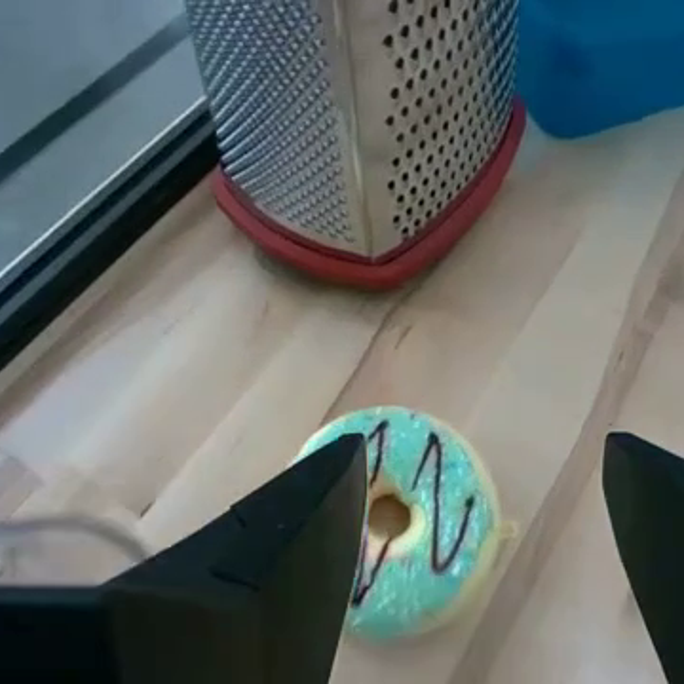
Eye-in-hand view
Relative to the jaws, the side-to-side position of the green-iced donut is 0.8 inches to the left.
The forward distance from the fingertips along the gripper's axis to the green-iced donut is 3.6 inches.
